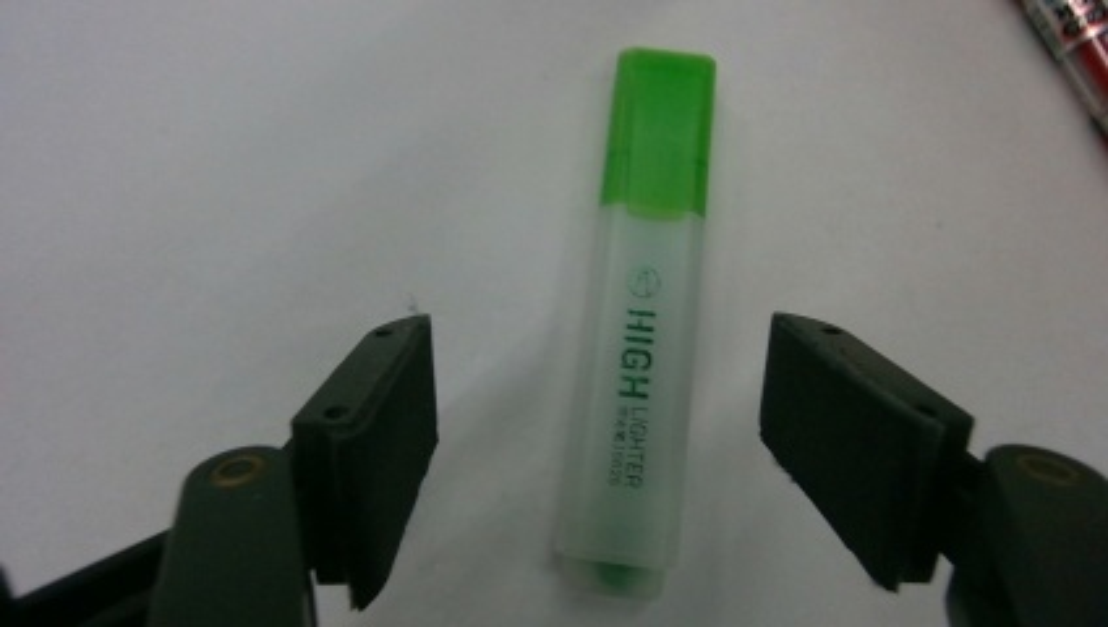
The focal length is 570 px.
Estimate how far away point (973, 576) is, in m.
0.061
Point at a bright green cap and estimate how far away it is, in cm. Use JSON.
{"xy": [659, 131], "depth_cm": 13.1}
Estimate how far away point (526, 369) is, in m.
0.134
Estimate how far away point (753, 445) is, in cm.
13.0
